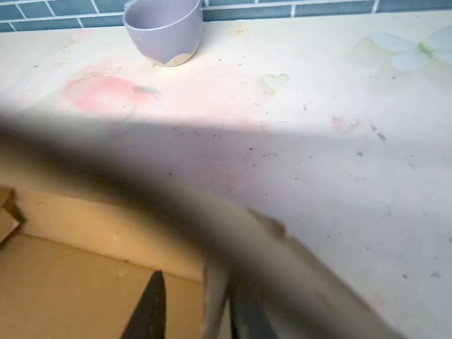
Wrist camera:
For the fingers to line up with the purple cup, the hand should shift 47 millimetres to the left.
In camera coordinates, the purple cup has a depth of 445 millimetres.
